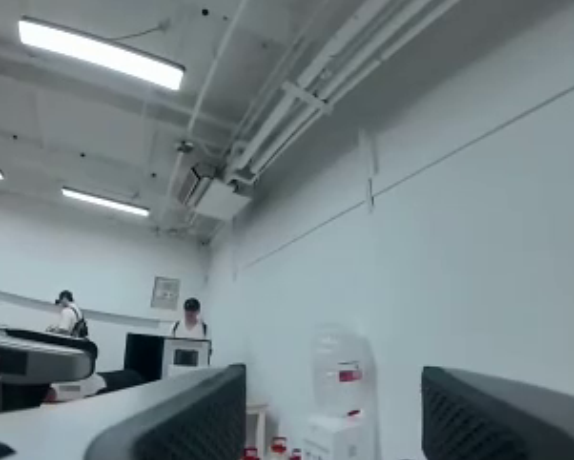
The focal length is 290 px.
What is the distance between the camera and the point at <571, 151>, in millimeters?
Looks like 762 mm.

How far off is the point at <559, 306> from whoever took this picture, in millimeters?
723 mm from the camera.

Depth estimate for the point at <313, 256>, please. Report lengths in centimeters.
It's about 227.9 cm away.

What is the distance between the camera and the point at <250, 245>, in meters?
Depth: 3.689 m.

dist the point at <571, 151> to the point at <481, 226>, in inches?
About 18.9 in.

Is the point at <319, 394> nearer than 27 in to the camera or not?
Nope.

